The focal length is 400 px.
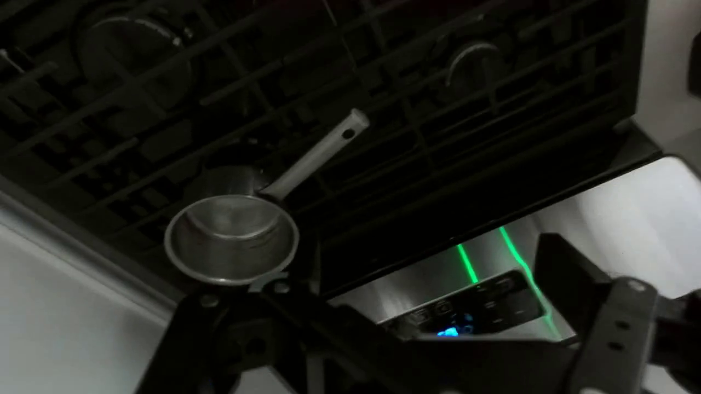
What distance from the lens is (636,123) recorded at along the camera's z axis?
1.979ft

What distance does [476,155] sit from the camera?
0.58 metres

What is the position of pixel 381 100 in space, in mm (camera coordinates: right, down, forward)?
(34, -118, 482)

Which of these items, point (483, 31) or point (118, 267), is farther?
point (118, 267)

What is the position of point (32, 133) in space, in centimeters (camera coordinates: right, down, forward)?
(-35.0, -7.1, 44.0)

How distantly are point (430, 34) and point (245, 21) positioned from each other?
0.19 metres

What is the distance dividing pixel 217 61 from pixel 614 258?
0.61m

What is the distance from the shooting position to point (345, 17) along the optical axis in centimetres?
42.3

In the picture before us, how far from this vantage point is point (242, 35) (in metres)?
0.42

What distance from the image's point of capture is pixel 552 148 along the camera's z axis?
60.0 cm

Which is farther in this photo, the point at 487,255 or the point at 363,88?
the point at 487,255

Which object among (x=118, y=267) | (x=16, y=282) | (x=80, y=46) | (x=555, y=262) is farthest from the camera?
(x=118, y=267)

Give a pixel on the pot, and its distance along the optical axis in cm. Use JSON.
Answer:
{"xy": [233, 257], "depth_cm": 55.8}

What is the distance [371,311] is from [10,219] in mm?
515

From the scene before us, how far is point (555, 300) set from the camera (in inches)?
5.69

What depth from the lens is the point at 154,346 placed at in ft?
2.20

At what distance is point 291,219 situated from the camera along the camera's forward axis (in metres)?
0.47

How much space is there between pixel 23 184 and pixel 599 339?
577mm
